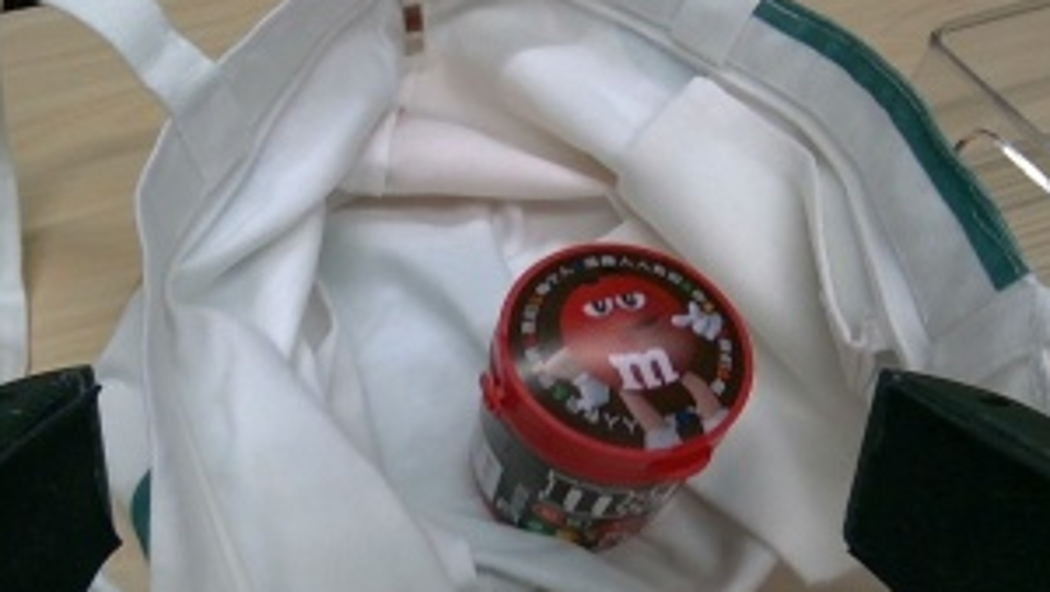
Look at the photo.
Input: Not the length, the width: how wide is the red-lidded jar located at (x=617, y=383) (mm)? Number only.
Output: 58
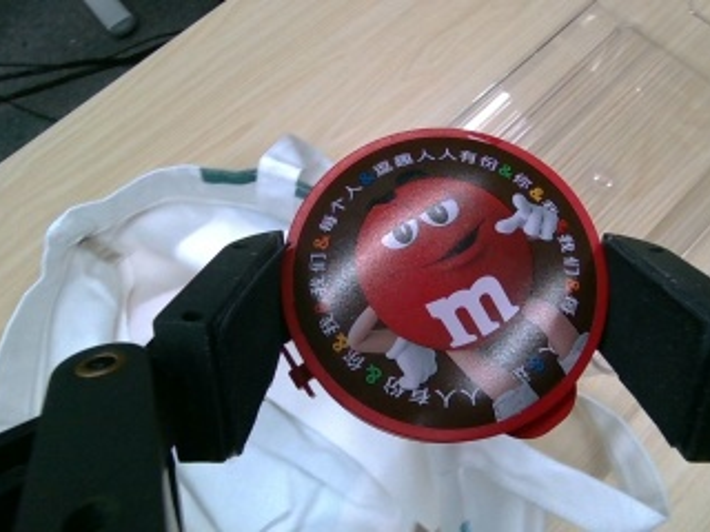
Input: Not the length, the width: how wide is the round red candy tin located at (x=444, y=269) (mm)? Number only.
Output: 62
